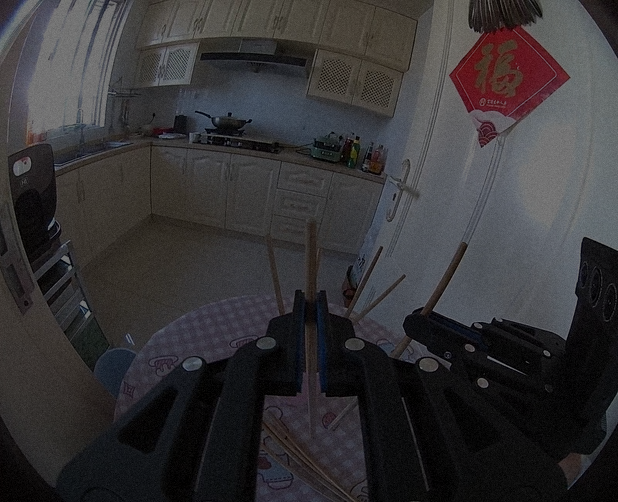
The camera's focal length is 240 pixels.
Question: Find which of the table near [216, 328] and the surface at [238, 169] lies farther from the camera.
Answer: The farther one is the surface at [238, 169].

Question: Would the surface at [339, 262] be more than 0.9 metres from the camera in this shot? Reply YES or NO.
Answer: YES

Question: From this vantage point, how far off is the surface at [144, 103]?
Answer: The camera is 1.79 metres from the surface at [144, 103].

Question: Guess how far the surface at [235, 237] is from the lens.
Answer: Maybe 2.01 metres.

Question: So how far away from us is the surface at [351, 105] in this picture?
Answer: Roughly 1.88 metres from the viewpoint.

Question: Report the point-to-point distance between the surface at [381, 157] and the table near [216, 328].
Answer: 1.80 metres or so.

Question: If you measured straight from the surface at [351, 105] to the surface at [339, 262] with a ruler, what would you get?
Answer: That's roughly 1.40 metres.

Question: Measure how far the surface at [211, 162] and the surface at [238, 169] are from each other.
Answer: It's about 0.24 metres.

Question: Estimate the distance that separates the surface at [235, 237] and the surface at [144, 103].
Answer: Close to 1.85 metres.

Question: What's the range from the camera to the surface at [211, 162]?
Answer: Somewhere near 1.71 metres.

